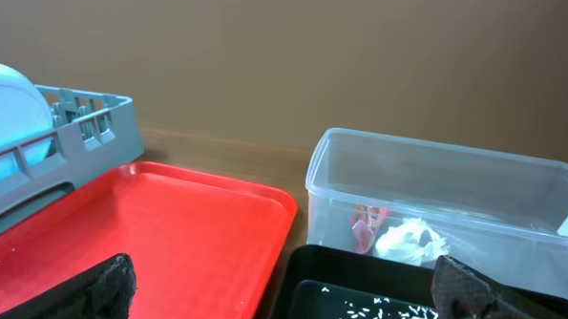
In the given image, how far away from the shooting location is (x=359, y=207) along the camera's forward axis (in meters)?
0.29

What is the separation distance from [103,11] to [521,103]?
782 mm

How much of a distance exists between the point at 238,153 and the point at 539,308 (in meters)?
0.55

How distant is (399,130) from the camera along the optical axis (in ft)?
1.91

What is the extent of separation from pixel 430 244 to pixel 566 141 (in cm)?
44.3

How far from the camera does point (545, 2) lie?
1.493ft

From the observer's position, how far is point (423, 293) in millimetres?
303

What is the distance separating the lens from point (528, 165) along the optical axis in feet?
1.29

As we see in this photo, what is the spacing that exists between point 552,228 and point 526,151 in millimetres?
210

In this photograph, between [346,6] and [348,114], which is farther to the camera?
[348,114]

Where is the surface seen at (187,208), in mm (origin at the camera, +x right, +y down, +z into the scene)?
(-132, 67, 424)

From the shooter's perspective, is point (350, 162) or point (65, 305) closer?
point (65, 305)

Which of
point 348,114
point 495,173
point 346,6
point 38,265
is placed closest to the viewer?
point 38,265

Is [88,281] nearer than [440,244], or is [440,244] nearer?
[88,281]

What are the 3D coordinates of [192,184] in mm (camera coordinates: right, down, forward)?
(-141, 39, 476)

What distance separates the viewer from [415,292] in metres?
0.30

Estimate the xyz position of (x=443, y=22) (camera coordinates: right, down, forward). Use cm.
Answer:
(25.6, -22.0, 49.1)

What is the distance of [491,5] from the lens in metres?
0.47

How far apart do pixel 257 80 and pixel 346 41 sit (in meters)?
0.18

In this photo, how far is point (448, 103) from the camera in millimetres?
545

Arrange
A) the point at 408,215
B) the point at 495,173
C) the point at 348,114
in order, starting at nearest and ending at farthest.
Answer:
1. the point at 408,215
2. the point at 495,173
3. the point at 348,114

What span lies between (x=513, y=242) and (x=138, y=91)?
67.6 centimetres

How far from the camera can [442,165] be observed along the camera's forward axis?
1.382ft
